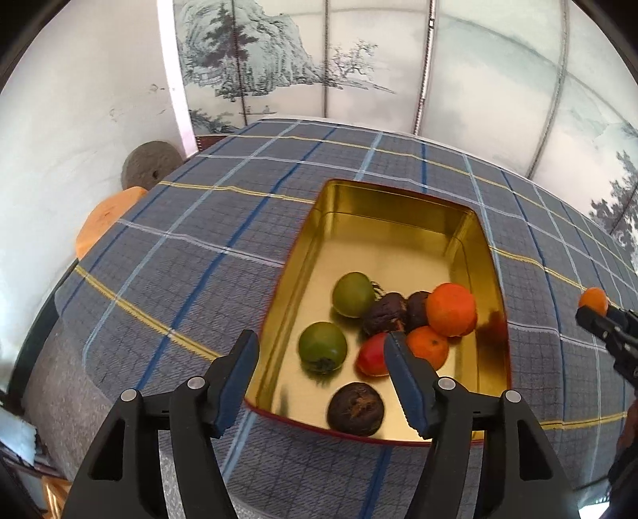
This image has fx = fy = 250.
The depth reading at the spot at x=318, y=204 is 234 mm.
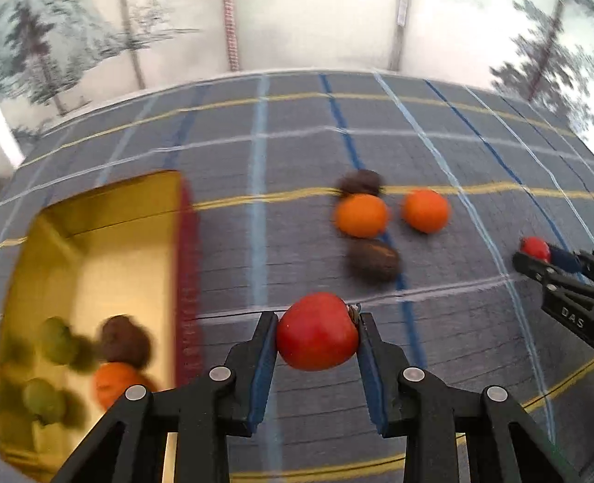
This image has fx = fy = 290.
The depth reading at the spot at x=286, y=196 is 254 mm.
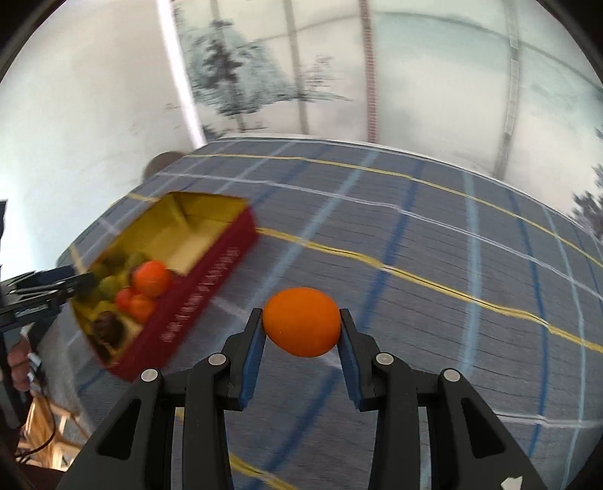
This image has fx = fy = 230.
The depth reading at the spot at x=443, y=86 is 474 mm.
